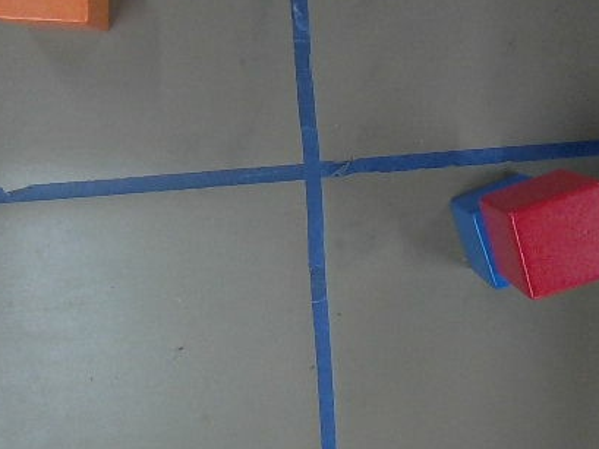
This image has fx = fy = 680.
how far between the blue block near (x=473, y=228) and pixel (x=246, y=161)
Tell me briefly.
Looks like 14.1cm.

how far away is the blue block near (x=473, y=228) from the camera in this shot
Tell me briefly.
Depth: 38.8cm.

Depth reading at pixel (x=110, y=148)? Tell me briefly.
The depth is 41.4cm.

What is the distance between the camera and pixel (x=113, y=149)? Tell me briefly.
41.4cm.

Checking: how far is pixel (x=94, y=261) from my camera right now? Tell me briefly.
Roughly 42.6cm.

So how far away from us is pixel (x=470, y=179) in this picture? Tell me briefly.
Around 42.9cm.

